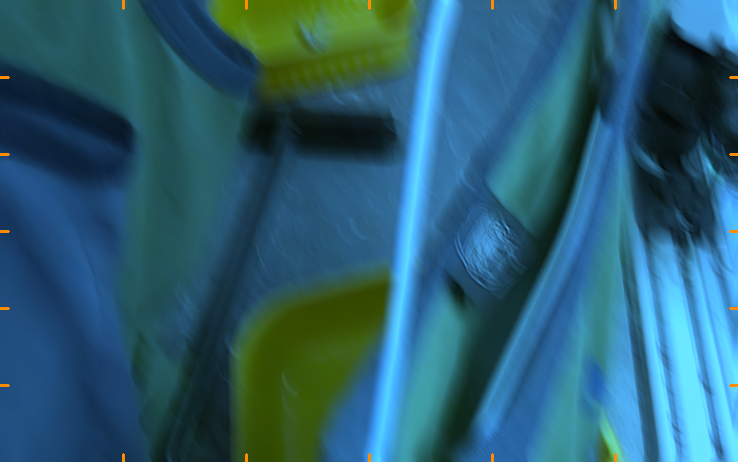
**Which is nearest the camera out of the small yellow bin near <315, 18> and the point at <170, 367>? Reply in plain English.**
The point at <170, 367>, I think.

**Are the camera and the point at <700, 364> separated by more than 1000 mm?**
No.

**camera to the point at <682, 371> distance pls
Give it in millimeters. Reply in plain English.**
Roughly 471 mm from the viewpoint.

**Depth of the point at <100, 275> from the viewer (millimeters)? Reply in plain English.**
Looks like 309 mm.

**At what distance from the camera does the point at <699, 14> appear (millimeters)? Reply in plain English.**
443 mm or so.

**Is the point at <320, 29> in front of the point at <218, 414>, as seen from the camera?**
No.

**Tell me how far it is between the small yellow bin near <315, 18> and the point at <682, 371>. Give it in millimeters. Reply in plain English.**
Roughly 597 mm in a straight line.

